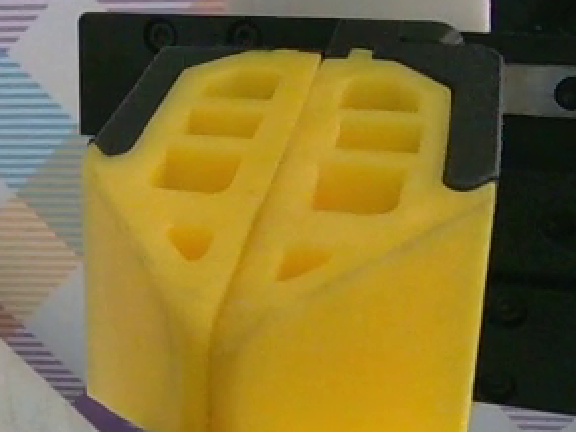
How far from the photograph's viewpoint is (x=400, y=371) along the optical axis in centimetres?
8.1

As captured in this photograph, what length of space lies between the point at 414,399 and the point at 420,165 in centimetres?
2.7

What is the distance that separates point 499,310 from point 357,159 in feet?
0.210

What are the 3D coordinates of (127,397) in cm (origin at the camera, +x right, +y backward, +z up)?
(-1.8, -8.6, -2.1)

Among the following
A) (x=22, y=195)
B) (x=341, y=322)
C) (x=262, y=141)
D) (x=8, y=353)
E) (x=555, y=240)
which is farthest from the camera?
(x=22, y=195)

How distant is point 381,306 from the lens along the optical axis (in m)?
0.078

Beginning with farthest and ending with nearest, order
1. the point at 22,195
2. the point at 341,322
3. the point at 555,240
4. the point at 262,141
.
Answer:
the point at 22,195
the point at 555,240
the point at 262,141
the point at 341,322

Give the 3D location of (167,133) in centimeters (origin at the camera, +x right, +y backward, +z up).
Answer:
(-1.5, -9.9, 1.0)

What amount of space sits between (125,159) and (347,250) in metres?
0.031

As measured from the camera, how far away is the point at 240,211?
0.277 ft

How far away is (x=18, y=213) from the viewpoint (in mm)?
689

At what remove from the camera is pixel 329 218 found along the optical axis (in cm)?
8.3

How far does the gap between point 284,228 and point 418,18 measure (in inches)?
2.93

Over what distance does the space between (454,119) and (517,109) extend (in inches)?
1.95

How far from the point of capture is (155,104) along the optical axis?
0.106 metres

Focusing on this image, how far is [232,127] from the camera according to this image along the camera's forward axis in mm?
103

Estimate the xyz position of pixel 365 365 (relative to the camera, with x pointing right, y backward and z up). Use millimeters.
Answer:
(8, -78, -15)

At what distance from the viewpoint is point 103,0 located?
65.8 cm

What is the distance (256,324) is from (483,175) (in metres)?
0.034

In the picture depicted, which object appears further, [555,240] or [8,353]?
[8,353]

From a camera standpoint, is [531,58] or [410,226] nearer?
[410,226]

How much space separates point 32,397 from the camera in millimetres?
603
